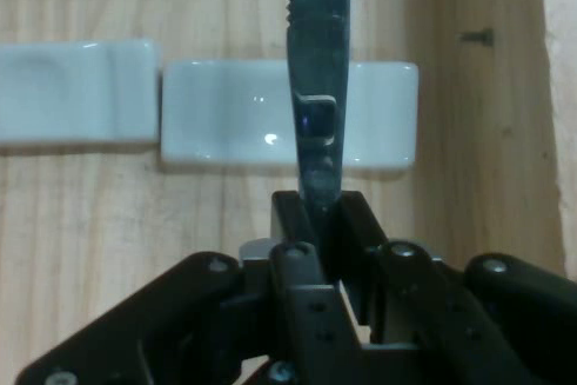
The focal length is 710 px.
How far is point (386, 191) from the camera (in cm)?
31.1
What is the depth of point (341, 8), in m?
0.167
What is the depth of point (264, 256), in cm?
14.4
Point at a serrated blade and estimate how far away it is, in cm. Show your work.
Position in the image: (321, 24)
Edges: (287, 37), (349, 38)
Size in pixels = sqrt((349 - 287)**2 + (38 - 37)**2) = 62 px
True size ~ 1.5 cm
Depth = focal length * true size / size in pixels = 710 * 1.5 / 62 = 17.2 cm
